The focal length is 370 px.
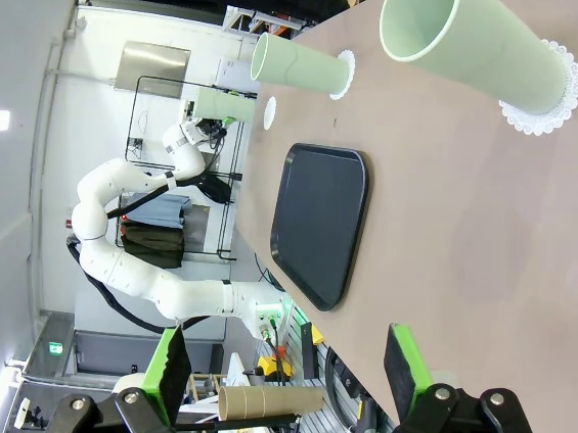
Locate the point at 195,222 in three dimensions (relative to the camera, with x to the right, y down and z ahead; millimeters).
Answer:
(-1121, 63, 4383)

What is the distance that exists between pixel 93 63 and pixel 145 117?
3.008 ft

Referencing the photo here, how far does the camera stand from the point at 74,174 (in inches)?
147.04

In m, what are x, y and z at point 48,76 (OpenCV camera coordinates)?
(-2.524, -1.531, 3.162)

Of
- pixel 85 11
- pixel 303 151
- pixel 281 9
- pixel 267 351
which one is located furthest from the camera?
pixel 85 11

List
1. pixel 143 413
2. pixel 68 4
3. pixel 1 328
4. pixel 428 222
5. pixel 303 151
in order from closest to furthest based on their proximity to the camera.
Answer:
pixel 143 413
pixel 428 222
pixel 303 151
pixel 1 328
pixel 68 4

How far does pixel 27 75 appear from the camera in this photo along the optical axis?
266.2 centimetres

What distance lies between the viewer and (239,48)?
13.567ft

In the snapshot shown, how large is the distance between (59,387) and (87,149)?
2.667m

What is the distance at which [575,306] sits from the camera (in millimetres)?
227

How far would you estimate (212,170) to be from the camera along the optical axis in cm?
428.6

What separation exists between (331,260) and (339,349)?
145mm

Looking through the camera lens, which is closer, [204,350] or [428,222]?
[428,222]

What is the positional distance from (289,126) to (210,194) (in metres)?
3.435

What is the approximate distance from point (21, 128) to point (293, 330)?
3.367 m

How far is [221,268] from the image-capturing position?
14.914 feet

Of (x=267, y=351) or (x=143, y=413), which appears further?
(x=267, y=351)

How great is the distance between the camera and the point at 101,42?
3534 millimetres

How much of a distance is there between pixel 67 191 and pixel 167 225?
1277mm

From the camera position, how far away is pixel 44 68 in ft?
9.998

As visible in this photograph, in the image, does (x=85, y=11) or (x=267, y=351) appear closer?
(x=267, y=351)

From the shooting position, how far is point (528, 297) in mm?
273

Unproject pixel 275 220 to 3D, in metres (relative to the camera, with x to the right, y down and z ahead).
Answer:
(-0.030, 0.008, 0.842)
